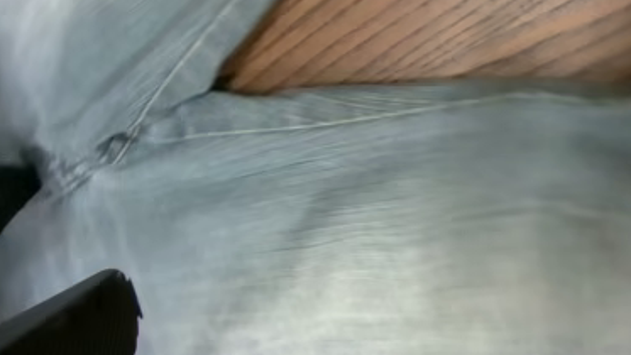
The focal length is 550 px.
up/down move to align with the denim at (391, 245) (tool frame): Down by 4 inches.
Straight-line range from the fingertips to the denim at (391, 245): 7 inches.
